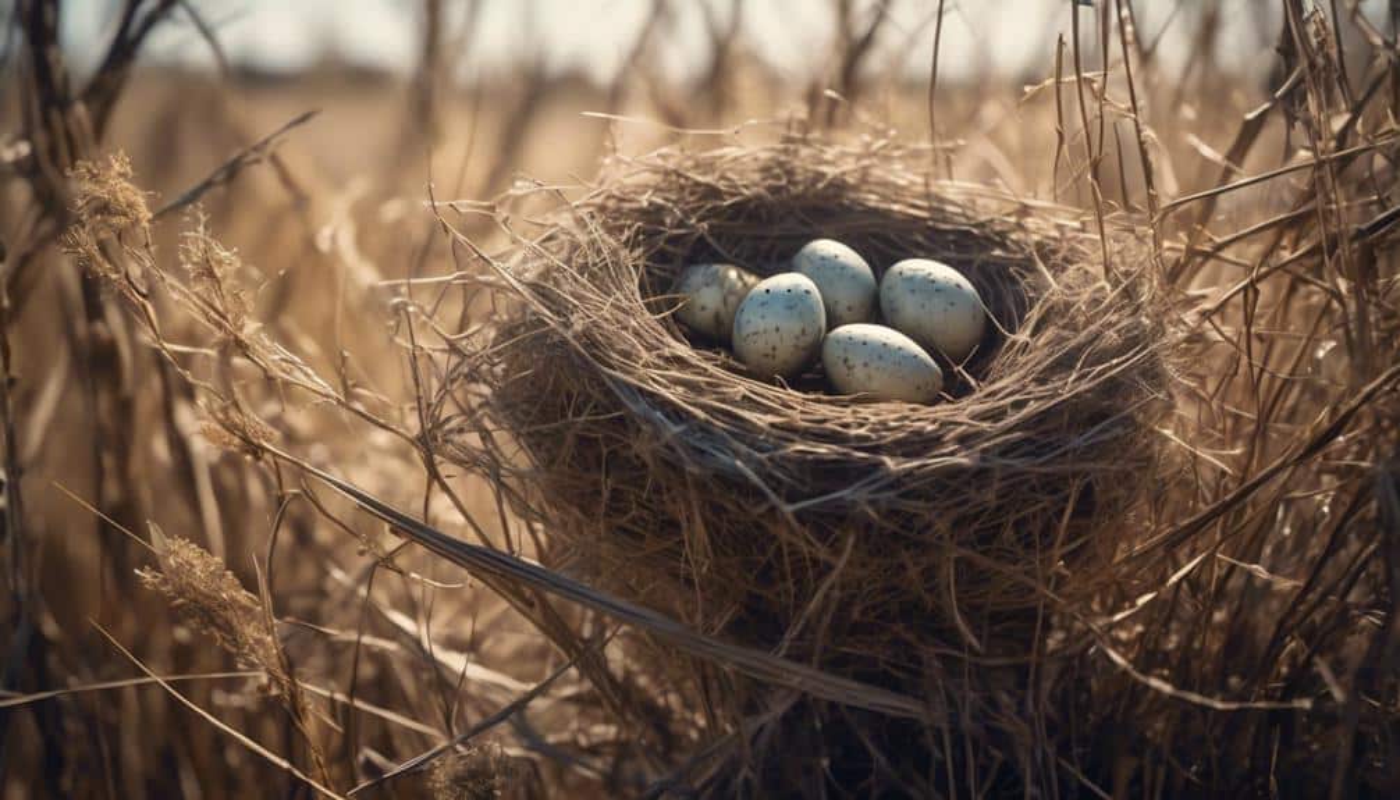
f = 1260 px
Input: does the camera sit more than 40 cm from the egg clutch @ (841, 320)
a. Yes b. No
Output: b. No
Input: Tell which is farther away: the cream speckled egg @ (880, 363) or the spot at (288, 573).
a. the cream speckled egg @ (880, 363) b. the spot at (288, 573)
Output: b. the spot at (288, 573)
Input: Camera distance of the nest cup @ (810, 455)?
a. 5.7 cm b. 10.8 cm c. 20.3 cm d. 3.1 cm
Output: c. 20.3 cm
Input: If I'm looking through this camera, how far away is the spot at (1086, 555)?
a. 10.6 cm b. 21.1 cm c. 5.4 cm
Output: b. 21.1 cm
Input: From this vantage point, how far off is the spot at (189, 582)?
a. 70.4 cm b. 19.0 cm c. 36.6 cm
Output: b. 19.0 cm
Input: Compute the depth of the spot at (828, 470) in camera coordinates.
a. 20.6 cm b. 12.0 cm c. 7.0 cm d. 35.4 cm
Output: a. 20.6 cm
